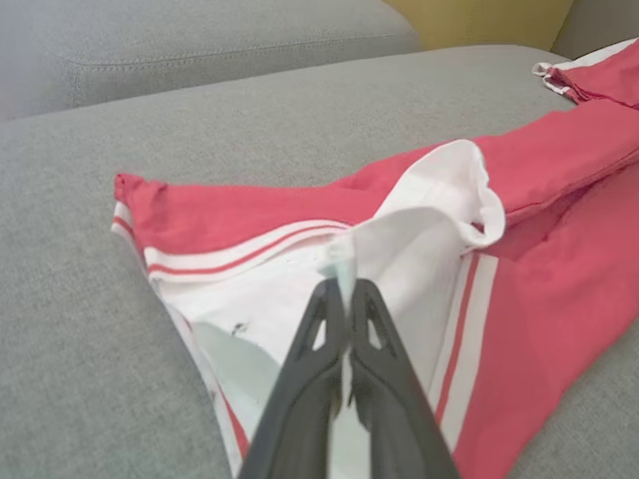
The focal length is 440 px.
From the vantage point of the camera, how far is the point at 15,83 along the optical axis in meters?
0.539

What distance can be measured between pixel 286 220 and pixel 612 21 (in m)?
0.861

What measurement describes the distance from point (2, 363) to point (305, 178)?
17.1 cm

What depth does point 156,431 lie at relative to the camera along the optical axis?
0.504ft

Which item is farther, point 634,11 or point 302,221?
point 634,11

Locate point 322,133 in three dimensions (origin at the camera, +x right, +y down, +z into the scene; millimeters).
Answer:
(3, -74, 310)

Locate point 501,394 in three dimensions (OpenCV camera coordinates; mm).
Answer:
(74, 63, 170)

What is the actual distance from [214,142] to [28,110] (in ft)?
1.158

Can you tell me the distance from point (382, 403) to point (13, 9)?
0.684 meters

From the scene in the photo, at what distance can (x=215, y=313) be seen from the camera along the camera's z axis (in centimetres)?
14.9

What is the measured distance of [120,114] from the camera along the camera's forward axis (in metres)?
0.313

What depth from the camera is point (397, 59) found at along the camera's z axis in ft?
1.551

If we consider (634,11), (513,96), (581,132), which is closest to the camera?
(581,132)

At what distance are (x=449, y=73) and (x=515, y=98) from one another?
72 mm

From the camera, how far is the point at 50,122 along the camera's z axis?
11.84 inches

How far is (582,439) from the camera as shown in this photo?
6.88 inches

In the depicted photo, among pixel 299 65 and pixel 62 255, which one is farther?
pixel 299 65

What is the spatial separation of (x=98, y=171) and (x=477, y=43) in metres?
0.667

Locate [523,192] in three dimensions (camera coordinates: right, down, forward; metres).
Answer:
(0.118, -0.027, 0.247)

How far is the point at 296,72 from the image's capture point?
0.405 m

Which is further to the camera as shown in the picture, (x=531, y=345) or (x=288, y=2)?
(x=288, y=2)

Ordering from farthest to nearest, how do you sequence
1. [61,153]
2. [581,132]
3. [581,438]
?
[581,132] > [61,153] > [581,438]

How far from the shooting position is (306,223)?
20.0cm
